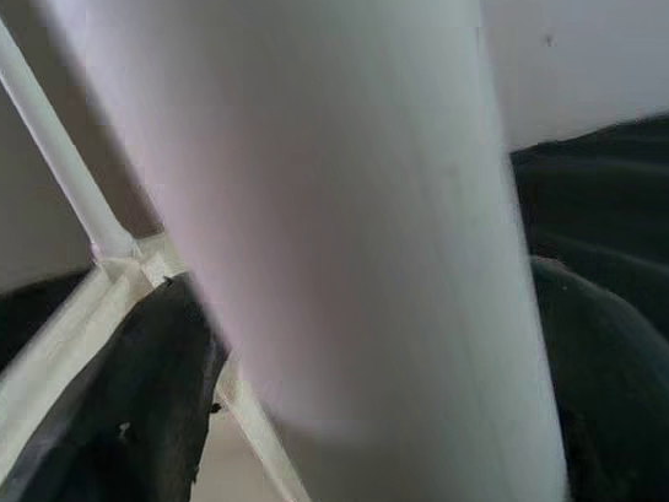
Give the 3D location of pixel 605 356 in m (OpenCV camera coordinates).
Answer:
(0.035, 0.013, 0.065)

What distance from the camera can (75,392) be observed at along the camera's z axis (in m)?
0.062

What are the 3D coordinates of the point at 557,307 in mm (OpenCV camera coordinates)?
(32, 8, 73)

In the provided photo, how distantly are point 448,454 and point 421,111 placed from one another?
40 mm

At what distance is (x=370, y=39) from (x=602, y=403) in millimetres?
53

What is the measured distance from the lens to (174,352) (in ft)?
0.227

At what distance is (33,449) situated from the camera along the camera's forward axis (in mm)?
59

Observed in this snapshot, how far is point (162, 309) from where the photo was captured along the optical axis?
7.4 centimetres

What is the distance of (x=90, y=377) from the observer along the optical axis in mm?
63

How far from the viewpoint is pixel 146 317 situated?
0.236 feet

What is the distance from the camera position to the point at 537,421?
63 millimetres

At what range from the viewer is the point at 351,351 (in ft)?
0.189

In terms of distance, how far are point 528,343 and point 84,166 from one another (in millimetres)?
567

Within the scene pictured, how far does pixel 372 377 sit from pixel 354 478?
0.016 m

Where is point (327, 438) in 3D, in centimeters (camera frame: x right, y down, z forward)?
(-0.1, 2.4, 6.3)

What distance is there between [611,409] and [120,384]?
0.061m

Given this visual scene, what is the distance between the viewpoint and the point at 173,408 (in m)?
0.067

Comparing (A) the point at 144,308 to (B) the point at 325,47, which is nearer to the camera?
(B) the point at 325,47

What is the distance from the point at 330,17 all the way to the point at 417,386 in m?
0.041

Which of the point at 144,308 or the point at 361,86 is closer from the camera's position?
the point at 361,86
